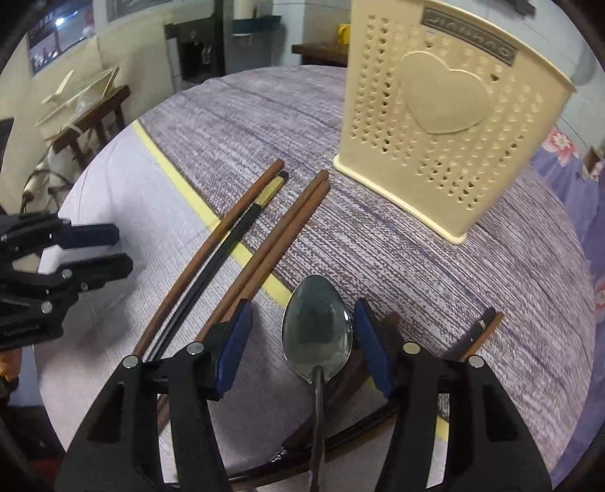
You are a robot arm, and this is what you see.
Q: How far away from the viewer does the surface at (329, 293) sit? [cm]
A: 11.7 cm
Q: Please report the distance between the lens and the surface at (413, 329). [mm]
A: 121 mm
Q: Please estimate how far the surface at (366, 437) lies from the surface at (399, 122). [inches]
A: 7.2 in
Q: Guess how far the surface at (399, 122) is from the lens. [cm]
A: 12.7 cm
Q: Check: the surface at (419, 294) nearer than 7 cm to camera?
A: no
